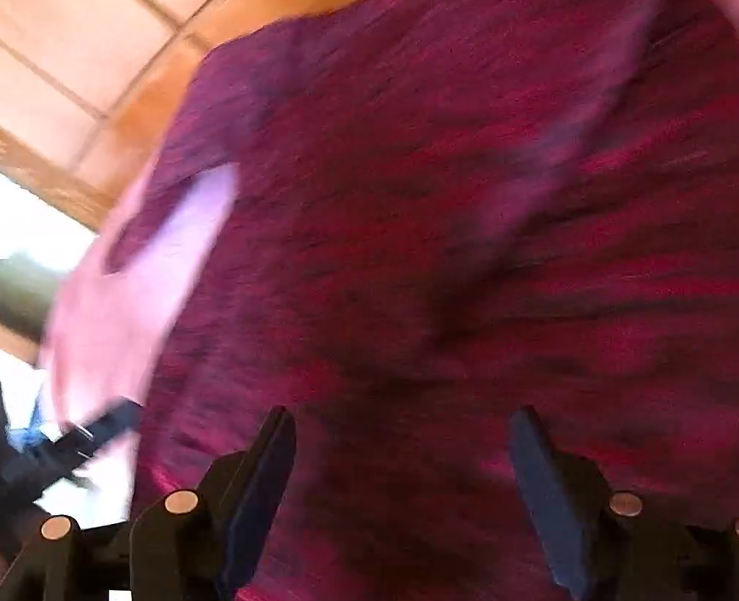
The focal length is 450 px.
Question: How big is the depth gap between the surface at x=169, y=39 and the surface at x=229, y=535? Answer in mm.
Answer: Around 537 mm.

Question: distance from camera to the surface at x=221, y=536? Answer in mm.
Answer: Around 69 mm.

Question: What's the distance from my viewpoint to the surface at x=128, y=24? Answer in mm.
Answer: Around 570 mm.

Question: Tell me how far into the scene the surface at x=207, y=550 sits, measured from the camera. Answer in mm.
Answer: Around 66 mm.

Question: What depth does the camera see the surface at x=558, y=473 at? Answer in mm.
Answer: Around 75 mm.

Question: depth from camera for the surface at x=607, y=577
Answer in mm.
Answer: Around 51 mm.

